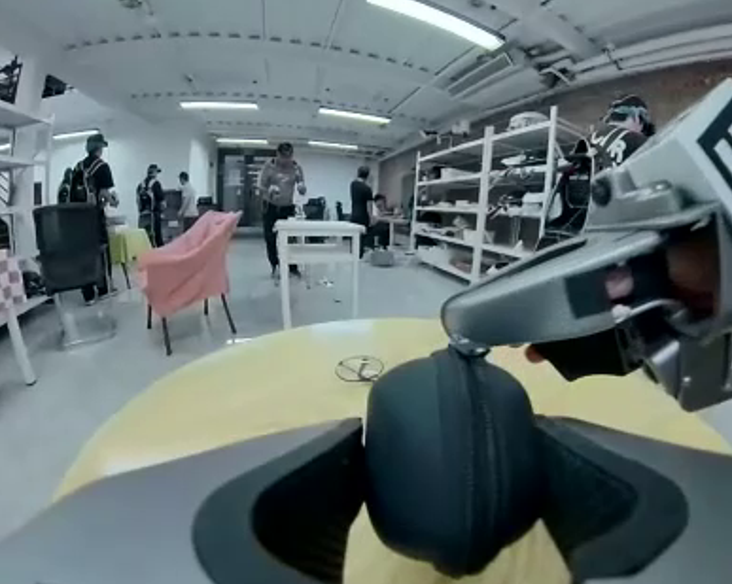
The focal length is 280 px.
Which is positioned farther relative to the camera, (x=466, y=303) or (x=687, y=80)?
(x=687, y=80)

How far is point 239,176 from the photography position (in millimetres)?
6161

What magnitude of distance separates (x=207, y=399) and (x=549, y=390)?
1.197ft

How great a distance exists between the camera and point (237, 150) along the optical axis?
599.1 cm

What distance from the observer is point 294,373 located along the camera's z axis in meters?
0.332

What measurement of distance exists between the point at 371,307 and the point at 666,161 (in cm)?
272.1

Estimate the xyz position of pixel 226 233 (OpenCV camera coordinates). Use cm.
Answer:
(-99.8, -39.9, 201.3)

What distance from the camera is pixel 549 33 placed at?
1.583 meters

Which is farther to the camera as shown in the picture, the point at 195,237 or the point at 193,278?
the point at 195,237

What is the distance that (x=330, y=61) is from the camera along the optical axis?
9.870 ft

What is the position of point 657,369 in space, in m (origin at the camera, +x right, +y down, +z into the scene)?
(0.141, 0.042, 0.093)

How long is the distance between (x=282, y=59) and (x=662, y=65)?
160.45 inches

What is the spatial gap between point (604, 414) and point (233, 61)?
4931 millimetres

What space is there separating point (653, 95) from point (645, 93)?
0.270ft

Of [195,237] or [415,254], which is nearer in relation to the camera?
[195,237]

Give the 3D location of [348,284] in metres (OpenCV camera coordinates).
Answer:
(-0.210, -0.091, 3.546)

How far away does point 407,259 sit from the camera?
4.861 m

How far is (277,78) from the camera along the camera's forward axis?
3874 mm

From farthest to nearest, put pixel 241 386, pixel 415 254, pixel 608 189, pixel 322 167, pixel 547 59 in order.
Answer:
pixel 322 167
pixel 415 254
pixel 547 59
pixel 241 386
pixel 608 189

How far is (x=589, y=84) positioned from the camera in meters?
1.929

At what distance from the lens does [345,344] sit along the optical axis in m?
0.403

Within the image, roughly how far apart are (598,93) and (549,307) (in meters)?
3.435

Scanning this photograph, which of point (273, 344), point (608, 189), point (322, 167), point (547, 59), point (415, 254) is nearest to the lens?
point (608, 189)
